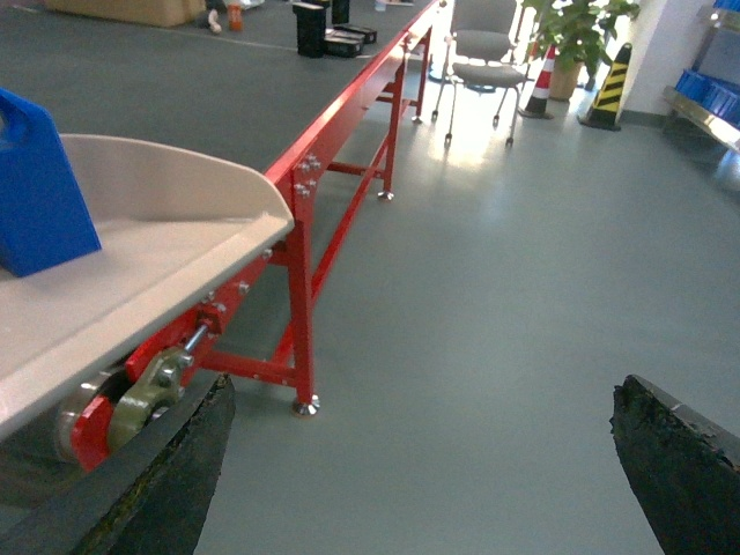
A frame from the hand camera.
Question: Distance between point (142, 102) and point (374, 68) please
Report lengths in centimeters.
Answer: approximately 68 centimeters

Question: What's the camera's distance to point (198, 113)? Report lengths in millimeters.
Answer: approximately 936 millimeters

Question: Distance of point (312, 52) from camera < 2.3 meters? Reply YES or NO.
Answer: YES

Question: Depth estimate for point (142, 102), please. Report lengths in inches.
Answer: approximately 38 inches

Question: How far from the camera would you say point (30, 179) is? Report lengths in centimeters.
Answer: approximately 25 centimeters

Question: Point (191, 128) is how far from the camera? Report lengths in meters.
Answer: approximately 0.87 meters

